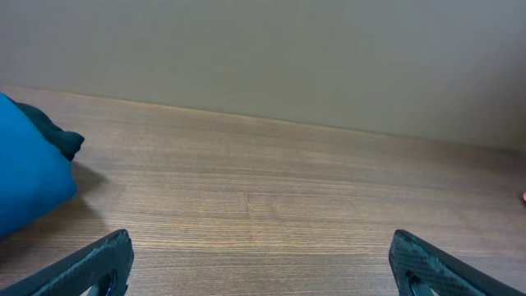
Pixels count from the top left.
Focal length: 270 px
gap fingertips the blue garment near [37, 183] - 23.5 centimetres
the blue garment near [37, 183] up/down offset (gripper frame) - down 5.5 centimetres
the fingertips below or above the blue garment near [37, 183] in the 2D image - below
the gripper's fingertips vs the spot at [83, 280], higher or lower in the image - higher
